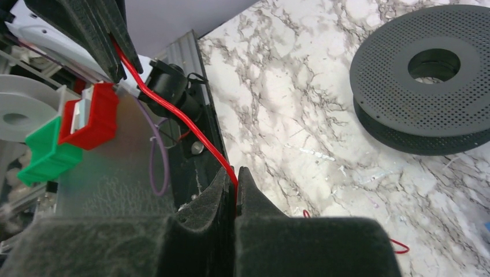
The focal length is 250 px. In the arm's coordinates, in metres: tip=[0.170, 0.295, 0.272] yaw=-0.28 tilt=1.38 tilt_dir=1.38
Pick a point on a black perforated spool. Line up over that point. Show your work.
Black perforated spool: pixel (426, 118)
Spot straight below the gripper: (317, 230)
Gap right in the picture ≈ 0.155 m
Gap up in the picture ≈ 0.106 m
Picture right, in the arm's axes = (cos(yaw), sin(yaw)) = (cos(-0.28), sin(-0.28)) = (0.961, -0.276)
Picture up, in the arm's axes = (-sin(yaw), cos(yaw)) = (0.276, 0.961)
Move = gap right × picture right + gap up × picture up = 0.155 × (0.961, -0.276) + 0.106 × (0.276, 0.961) = (0.178, 0.059) m
Goal = tip + move = (0.170, 0.295) + (0.178, 0.059) = (0.348, 0.354) m
Distance to move = √(0.178² + 0.059²) = 0.188 m
Lined up to begin with (within 0.02 m)? 0.188 ≥ 0.02, so no
